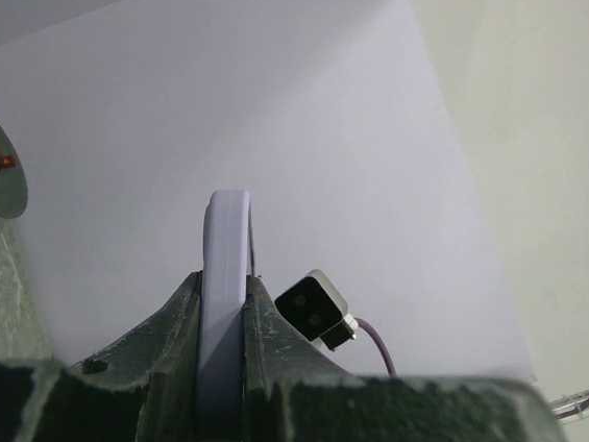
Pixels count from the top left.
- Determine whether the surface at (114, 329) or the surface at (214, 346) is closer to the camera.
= surface at (214, 346)
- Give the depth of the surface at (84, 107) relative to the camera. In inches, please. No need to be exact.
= 34
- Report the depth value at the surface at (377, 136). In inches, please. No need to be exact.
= 36
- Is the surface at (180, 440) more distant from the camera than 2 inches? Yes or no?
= Yes.
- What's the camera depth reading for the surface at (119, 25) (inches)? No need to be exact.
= 34
